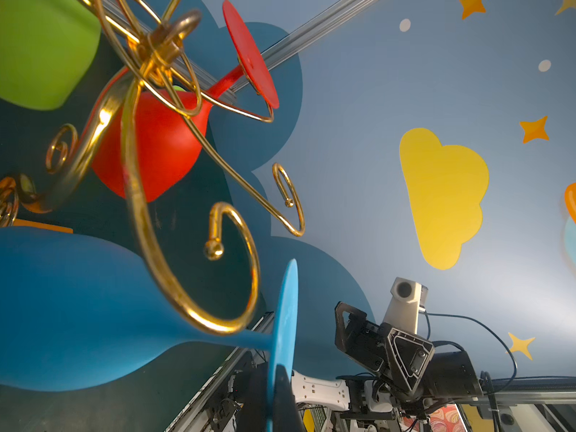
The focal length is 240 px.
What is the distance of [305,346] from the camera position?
0.821 metres

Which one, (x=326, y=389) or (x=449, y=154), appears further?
(x=449, y=154)

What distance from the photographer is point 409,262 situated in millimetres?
709

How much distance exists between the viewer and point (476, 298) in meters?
0.670

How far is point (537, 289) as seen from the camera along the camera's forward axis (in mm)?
634

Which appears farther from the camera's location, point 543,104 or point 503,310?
point 503,310

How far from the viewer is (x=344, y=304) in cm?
33.5

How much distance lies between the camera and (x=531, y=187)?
625 millimetres

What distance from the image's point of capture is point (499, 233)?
2.122 feet

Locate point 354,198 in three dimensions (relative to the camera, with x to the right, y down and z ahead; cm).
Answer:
(19.1, -4.1, 73.8)

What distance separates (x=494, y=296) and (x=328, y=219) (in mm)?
456

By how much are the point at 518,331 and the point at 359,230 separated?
45.0cm

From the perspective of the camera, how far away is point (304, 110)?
0.759m

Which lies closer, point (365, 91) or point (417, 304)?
point (417, 304)

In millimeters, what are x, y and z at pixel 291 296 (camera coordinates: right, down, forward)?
(1, 37, 116)

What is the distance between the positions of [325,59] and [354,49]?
74mm

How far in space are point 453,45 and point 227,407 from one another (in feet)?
3.019

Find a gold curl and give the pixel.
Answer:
(225, 325)
